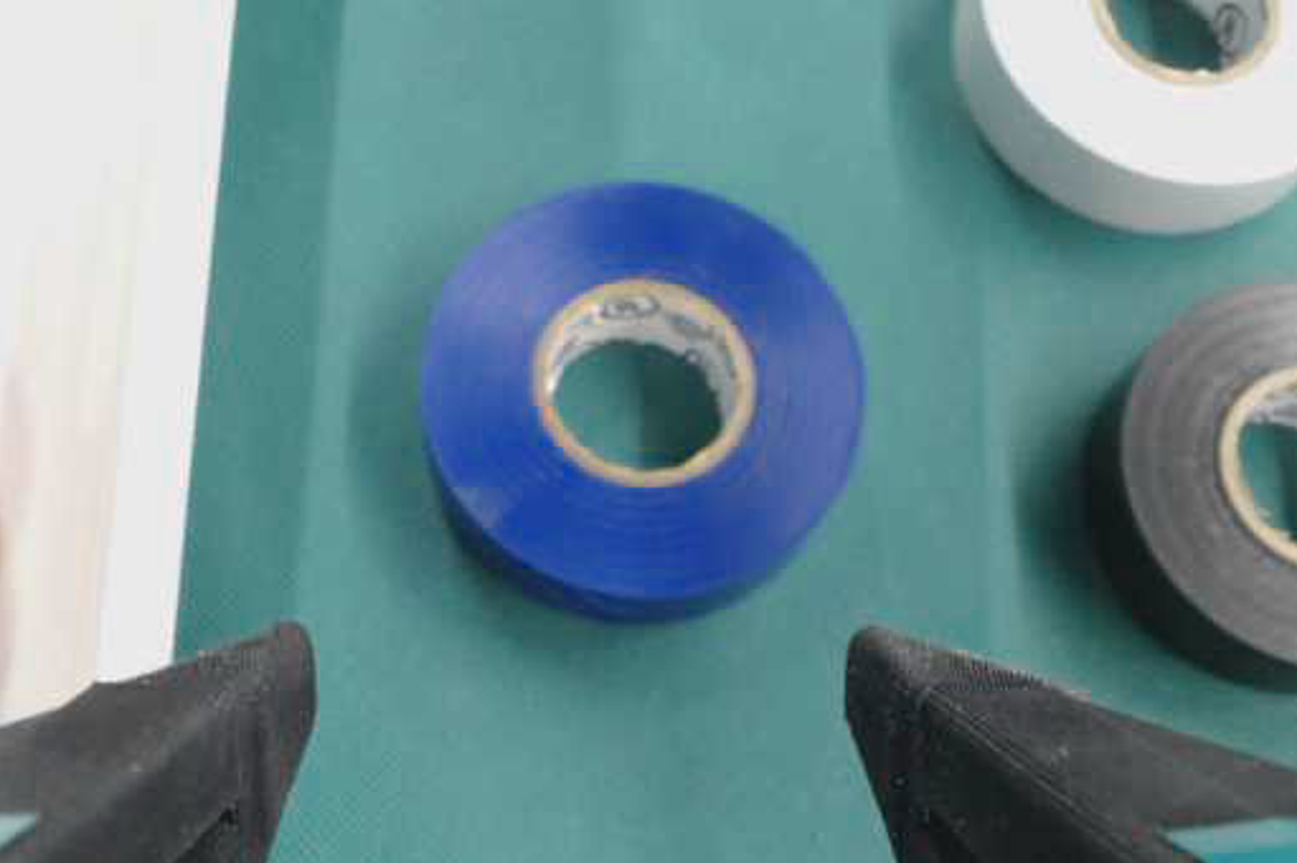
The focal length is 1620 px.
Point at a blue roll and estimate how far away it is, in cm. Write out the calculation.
Position in the image: (673, 267)
Edge pixels: (422, 401), (861, 401)
Size in pixels = 861 - 422 = 439 px
Actual size ~ 7.3 cm
Distance from the camera = focal length * actual size / size in pixels = 1620 * 7.3 / 439 = 26.9 cm
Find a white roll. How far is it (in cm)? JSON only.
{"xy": [1148, 145], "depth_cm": 28.4}
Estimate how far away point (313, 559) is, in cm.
27.1
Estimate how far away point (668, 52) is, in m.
0.30
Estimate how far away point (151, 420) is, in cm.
23.2
